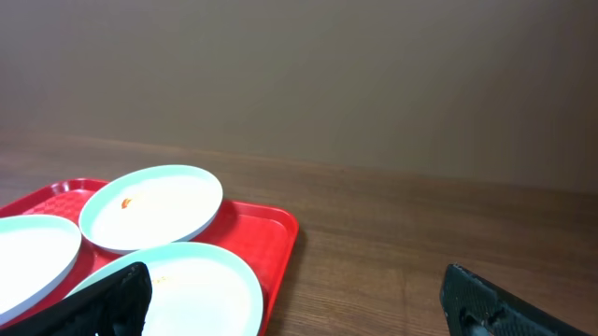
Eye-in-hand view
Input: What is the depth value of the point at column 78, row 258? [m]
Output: 0.349 meters.
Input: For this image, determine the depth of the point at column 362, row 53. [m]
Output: 0.518 meters.
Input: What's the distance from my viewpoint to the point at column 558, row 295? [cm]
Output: 32.8 centimeters.
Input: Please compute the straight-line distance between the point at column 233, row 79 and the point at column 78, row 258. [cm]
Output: 38.6 centimeters.
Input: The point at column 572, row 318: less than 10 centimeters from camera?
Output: No.
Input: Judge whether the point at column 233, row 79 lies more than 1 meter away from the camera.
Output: No.
